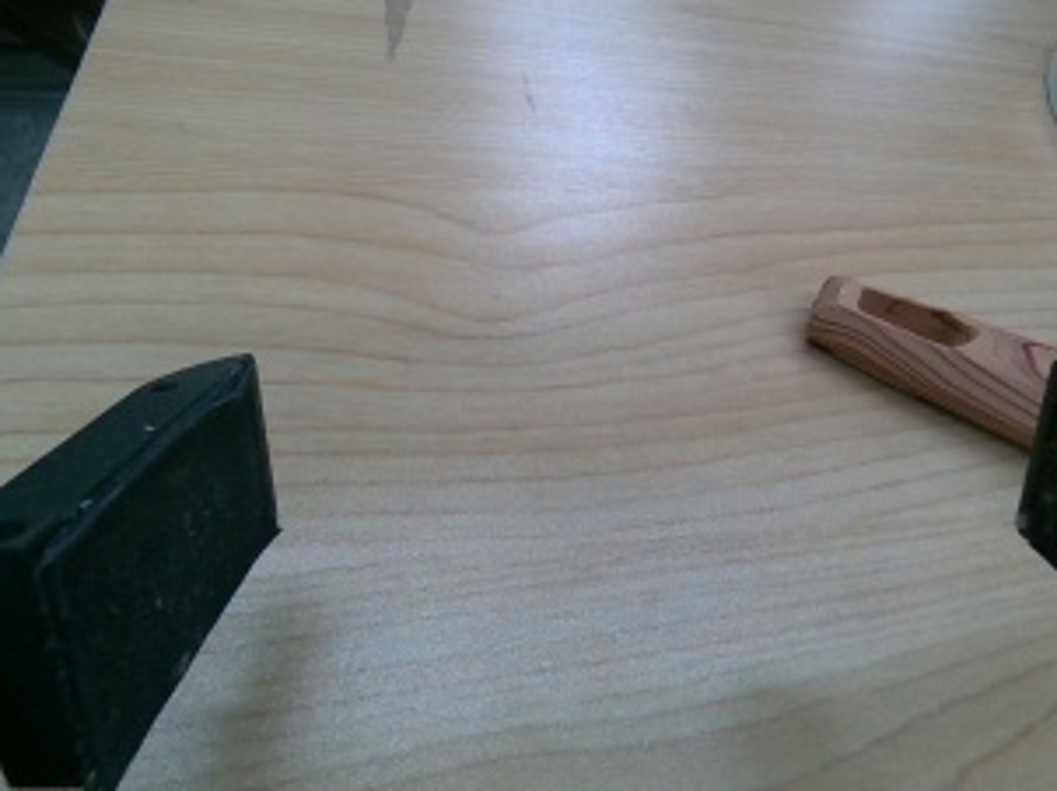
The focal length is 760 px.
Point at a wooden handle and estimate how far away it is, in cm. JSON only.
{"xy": [960, 362], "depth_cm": 14.2}
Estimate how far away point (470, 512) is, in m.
0.120
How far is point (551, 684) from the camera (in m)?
0.105
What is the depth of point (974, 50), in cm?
25.4
